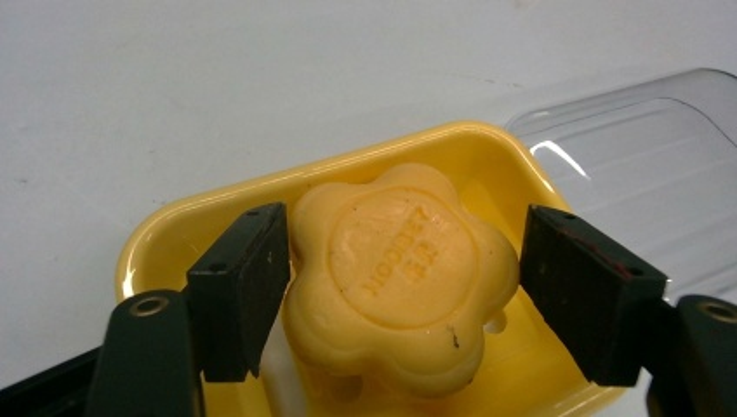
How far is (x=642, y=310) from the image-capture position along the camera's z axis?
0.071 meters

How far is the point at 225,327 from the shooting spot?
70 mm

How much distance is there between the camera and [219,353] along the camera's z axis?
7.1cm

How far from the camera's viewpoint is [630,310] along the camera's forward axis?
71 millimetres

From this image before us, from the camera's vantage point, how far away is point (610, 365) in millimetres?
74

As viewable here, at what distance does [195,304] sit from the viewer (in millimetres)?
69

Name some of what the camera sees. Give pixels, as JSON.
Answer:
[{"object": "yellow soap dish", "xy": [162, 237]}, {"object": "yellow flower-shaped soap", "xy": [404, 287]}]
